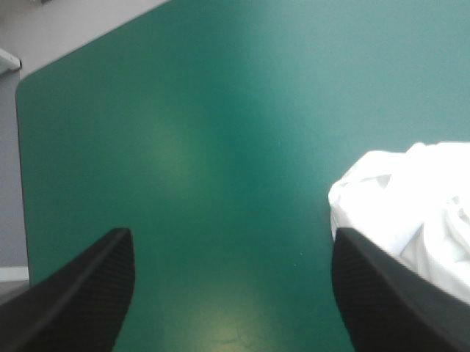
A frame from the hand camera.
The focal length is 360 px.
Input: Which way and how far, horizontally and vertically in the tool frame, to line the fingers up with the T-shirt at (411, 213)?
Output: right 16.9 cm and down 9.9 cm
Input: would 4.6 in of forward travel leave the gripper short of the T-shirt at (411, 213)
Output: yes
